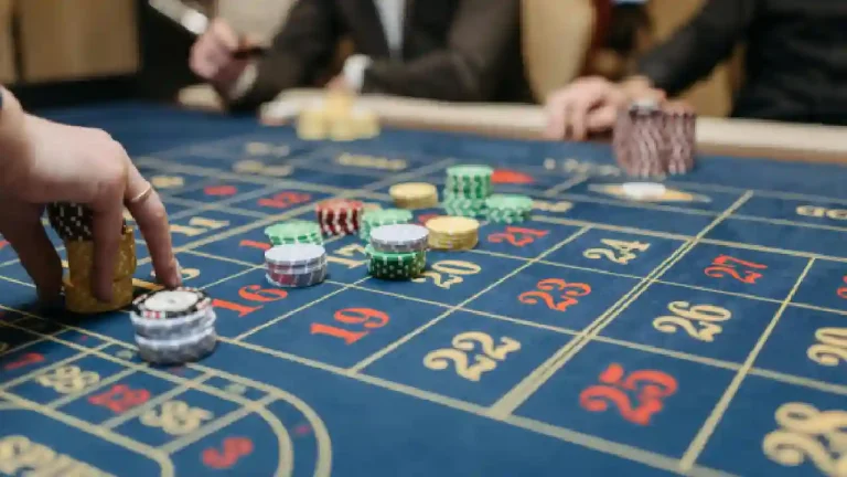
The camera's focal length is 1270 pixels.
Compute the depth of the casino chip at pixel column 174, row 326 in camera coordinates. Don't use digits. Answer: six hundred twenty-four millimetres
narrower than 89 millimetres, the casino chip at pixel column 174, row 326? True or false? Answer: true
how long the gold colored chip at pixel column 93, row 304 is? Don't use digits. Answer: thirty-seven millimetres
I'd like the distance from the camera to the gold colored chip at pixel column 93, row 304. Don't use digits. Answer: six hundred ninety-nine millimetres
